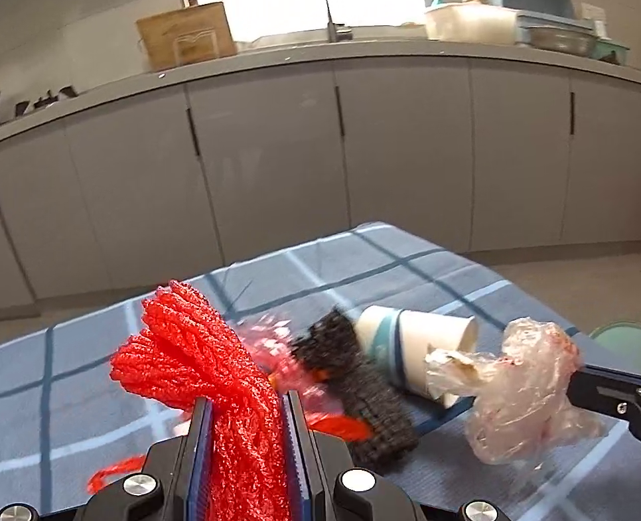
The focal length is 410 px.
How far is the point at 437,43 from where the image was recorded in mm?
1047

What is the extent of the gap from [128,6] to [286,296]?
5.352 feet

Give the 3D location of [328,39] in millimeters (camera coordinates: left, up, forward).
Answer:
(-67, 855, 1431)

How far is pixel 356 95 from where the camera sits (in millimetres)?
1119

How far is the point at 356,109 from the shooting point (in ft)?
3.733

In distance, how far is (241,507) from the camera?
3.67 inches

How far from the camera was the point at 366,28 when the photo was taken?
4.924 feet

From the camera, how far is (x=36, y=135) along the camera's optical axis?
3.464 ft

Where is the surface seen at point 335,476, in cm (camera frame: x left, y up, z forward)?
(-0.5, -4.6, 7.9)

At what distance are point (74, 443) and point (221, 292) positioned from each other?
0.231 metres

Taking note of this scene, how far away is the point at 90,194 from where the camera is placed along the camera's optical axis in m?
1.174

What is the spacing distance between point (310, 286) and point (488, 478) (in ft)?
0.923

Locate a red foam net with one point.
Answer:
[211,373]

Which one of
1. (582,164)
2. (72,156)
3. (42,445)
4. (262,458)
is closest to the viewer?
(262,458)

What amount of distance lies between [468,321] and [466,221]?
1130 mm

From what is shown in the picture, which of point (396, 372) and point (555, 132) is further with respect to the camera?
point (555, 132)

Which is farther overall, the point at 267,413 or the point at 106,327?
the point at 106,327

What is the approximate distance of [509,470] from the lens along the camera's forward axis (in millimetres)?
228
